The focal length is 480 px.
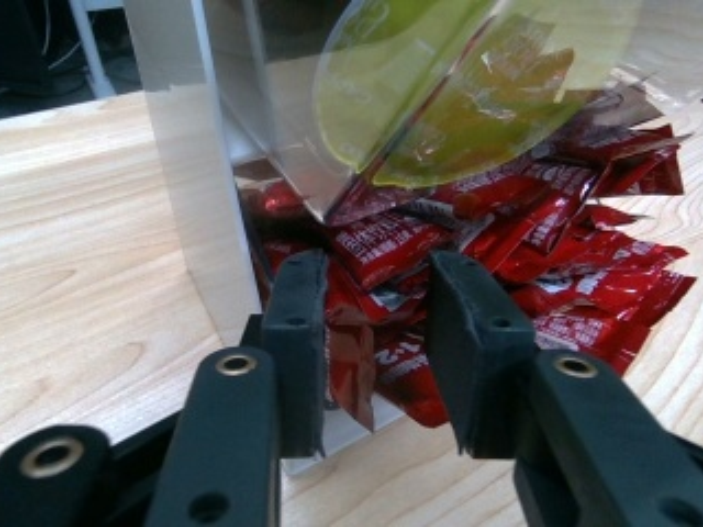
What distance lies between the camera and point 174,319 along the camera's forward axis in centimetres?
23.1

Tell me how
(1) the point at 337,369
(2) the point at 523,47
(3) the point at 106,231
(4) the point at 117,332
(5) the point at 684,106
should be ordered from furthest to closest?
(3) the point at 106,231
(4) the point at 117,332
(5) the point at 684,106
(1) the point at 337,369
(2) the point at 523,47

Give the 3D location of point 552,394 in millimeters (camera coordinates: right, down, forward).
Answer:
(26, 17, 64)

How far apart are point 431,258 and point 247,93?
5.4 cm

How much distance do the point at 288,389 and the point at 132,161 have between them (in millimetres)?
287

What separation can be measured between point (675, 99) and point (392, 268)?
0.088 m

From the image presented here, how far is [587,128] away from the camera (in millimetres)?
119

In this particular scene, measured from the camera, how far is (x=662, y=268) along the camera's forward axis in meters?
0.150

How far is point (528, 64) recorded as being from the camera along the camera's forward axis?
78 millimetres

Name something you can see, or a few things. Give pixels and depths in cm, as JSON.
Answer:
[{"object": "sachets", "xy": [523, 231], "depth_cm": 11.4}]

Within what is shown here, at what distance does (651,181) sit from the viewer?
0.535 ft

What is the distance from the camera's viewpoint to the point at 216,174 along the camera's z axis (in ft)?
0.396

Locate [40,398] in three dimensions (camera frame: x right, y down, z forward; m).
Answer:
(-0.133, 0.058, 0.196)

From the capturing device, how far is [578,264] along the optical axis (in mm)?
142

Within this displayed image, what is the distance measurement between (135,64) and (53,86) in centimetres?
34.8

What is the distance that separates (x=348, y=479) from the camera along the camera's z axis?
0.616 ft

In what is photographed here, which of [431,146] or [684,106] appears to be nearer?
[431,146]

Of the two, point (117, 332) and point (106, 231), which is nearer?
point (117, 332)
